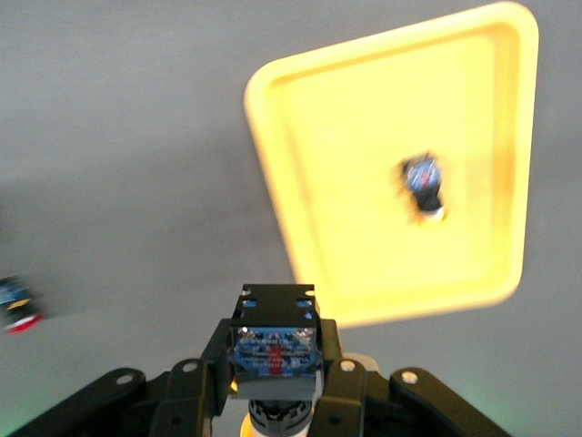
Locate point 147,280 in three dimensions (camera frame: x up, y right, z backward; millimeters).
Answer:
(-84, -201, -483)

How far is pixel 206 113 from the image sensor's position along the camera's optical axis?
0.372 metres

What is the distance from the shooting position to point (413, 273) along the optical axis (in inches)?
18.02

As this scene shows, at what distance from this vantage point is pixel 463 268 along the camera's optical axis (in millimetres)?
451

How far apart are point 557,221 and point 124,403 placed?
0.485m

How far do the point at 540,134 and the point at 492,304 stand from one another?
23.5 cm

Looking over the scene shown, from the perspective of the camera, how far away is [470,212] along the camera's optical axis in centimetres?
41.4

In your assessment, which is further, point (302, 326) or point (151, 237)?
point (151, 237)

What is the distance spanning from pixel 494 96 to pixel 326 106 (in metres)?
0.169

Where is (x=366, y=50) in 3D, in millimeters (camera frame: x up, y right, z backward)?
(154, 66, -318)

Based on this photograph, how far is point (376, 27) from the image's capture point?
32.8 centimetres

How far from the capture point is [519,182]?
0.370m

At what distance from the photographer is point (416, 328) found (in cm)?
50.5

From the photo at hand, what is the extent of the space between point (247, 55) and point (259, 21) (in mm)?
33

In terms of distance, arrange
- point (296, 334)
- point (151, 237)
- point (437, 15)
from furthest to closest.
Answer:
1. point (151, 237)
2. point (437, 15)
3. point (296, 334)

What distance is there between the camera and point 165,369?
1.867ft

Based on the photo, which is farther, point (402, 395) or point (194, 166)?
point (194, 166)

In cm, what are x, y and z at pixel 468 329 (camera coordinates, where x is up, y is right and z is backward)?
(-15.7, 25.2, -50.3)

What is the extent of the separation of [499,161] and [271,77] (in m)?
0.260

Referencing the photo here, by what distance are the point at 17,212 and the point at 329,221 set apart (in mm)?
391

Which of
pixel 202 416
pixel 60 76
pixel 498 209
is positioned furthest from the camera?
pixel 498 209

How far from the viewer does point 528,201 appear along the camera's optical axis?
0.406m

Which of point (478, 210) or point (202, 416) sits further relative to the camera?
point (478, 210)
